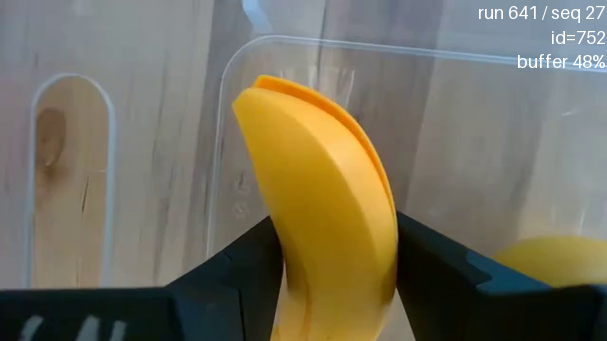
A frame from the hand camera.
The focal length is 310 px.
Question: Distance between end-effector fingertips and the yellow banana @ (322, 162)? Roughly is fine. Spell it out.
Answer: four centimetres

